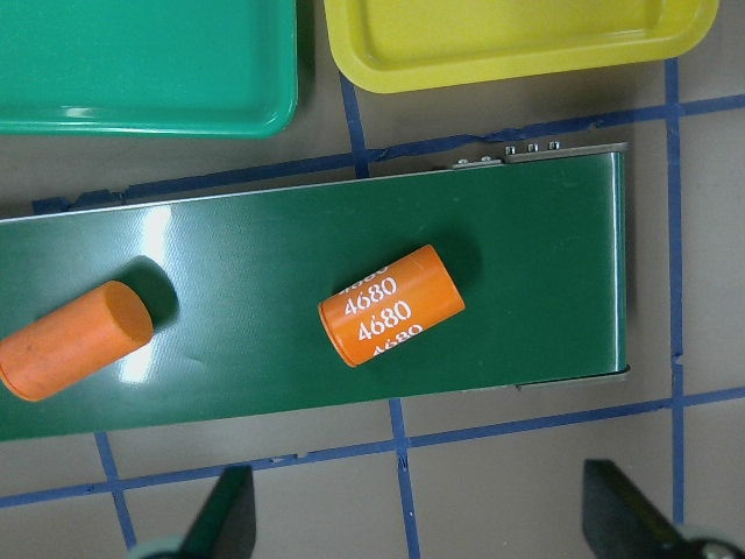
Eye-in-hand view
Roughly how long would you say one of the orange cylinders is in m? Digits only. -> 0.083
Could you tell me whether one of the orange cylinders would fit into a gap 0.02 metres wide? -> No.
camera to the orange cylinders distance pls
Give it in m. Digits only. -> 0.329
